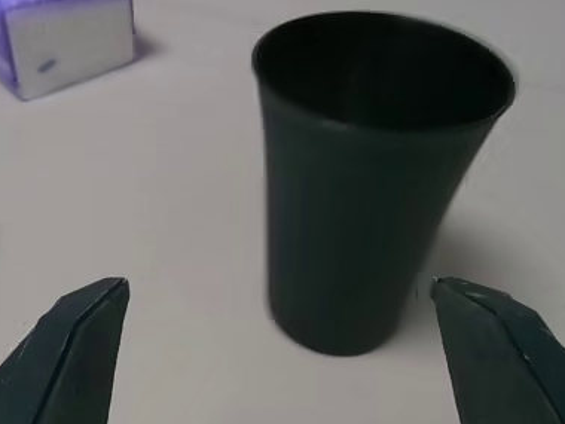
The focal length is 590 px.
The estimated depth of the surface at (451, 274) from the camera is 28.5 cm.
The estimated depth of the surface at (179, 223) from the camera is 29.7 cm.
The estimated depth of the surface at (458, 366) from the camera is 11.4 cm.
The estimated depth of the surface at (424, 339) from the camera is 25.2 cm.
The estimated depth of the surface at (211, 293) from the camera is 26.2 cm.
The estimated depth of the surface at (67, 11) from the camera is 37.3 cm.
